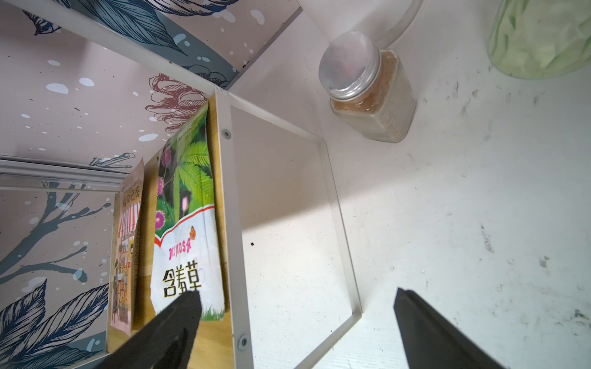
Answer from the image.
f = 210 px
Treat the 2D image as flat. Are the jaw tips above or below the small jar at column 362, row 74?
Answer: In the 2D image, the jaw tips are below the small jar at column 362, row 74.
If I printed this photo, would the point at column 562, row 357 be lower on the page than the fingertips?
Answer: Yes.
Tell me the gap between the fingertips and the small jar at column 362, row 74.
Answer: It measures 0.13 meters.
